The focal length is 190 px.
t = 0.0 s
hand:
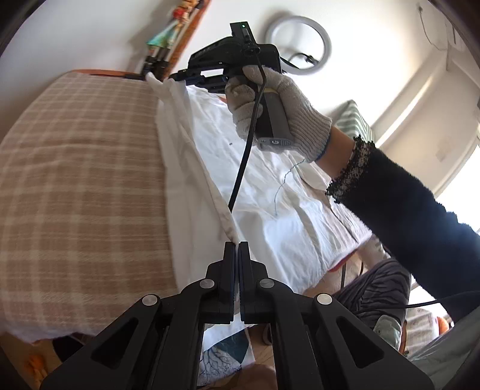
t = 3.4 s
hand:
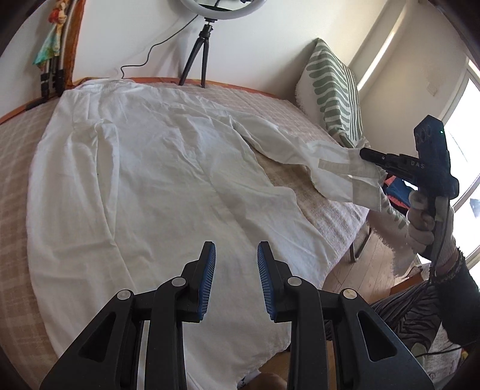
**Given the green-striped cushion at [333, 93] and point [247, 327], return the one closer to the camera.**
point [247, 327]

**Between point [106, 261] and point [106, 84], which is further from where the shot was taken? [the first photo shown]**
point [106, 84]

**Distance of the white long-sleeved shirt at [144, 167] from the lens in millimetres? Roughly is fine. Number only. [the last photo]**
207

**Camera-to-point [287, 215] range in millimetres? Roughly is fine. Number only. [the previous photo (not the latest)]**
307

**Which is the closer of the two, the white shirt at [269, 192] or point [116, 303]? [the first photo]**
point [116, 303]

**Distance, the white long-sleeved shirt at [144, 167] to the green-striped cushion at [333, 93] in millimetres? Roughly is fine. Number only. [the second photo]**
840

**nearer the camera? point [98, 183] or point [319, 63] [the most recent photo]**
point [98, 183]

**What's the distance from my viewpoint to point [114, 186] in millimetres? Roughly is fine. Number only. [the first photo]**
185

